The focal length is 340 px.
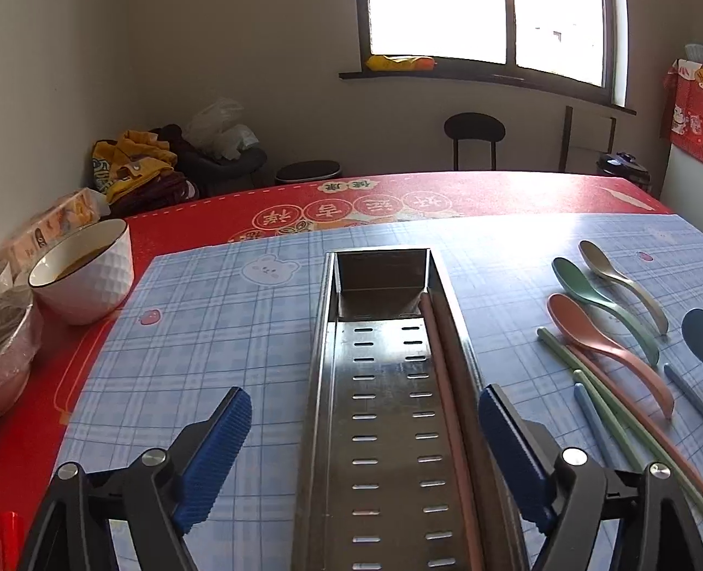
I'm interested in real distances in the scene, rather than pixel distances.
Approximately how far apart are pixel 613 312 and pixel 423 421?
202mm

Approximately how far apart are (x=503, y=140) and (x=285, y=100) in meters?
0.911

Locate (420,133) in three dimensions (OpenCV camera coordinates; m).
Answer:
(0.266, -0.600, 1.213)

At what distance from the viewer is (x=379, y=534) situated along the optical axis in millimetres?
138

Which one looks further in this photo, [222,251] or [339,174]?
[339,174]

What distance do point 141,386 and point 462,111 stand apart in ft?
4.518

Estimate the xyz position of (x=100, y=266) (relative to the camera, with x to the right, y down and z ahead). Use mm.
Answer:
(-257, -22, 274)

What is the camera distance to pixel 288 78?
3.423ft

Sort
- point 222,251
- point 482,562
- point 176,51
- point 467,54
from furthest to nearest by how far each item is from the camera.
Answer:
point 467,54, point 176,51, point 222,251, point 482,562

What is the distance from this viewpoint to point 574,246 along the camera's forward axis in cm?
35.7

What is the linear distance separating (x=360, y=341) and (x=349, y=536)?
0.146 m

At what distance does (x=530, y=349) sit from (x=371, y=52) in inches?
50.49

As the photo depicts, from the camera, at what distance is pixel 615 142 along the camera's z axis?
1263 mm

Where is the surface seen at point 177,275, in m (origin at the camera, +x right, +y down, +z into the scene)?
(-0.206, -0.013, 0.360)

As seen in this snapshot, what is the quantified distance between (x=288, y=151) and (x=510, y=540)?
1.293 metres

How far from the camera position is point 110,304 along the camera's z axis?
0.304 metres

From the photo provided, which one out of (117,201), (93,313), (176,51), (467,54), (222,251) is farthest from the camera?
(467,54)

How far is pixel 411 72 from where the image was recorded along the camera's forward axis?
1068 mm

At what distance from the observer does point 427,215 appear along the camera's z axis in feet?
1.441

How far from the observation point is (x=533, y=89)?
3.703 feet

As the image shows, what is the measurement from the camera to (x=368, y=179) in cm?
57.7

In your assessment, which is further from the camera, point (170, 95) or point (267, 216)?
point (170, 95)
